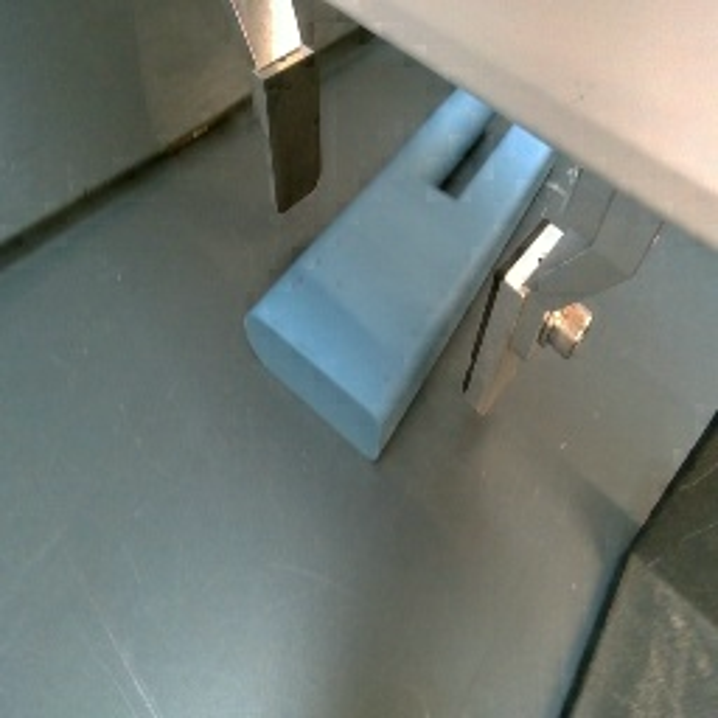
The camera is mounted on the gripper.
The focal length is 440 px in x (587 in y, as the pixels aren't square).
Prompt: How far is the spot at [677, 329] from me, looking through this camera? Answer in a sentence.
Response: Relative to the camera, the spot at [677, 329] sits at a depth of 16.1 centimetres.

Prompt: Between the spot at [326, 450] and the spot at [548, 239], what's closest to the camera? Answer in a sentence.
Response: Depth-wise, of the spot at [326, 450] and the spot at [548, 239], the nearer is the spot at [548, 239].

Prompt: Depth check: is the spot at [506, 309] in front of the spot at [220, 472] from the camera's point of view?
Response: Yes.

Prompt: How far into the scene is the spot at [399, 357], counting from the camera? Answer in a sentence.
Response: The depth of the spot at [399, 357] is 12.6 centimetres.

